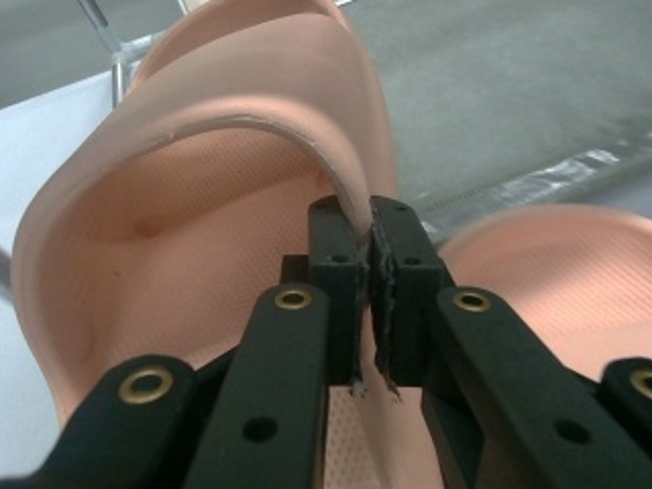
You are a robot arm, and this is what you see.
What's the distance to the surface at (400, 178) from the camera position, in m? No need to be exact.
About 0.21 m.
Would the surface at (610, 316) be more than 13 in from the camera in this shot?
No.
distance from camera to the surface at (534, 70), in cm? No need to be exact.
About 24 cm.
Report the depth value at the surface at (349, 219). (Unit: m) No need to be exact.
About 0.10 m.
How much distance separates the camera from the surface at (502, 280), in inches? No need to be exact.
About 6 in.
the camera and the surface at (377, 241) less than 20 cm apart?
Yes.
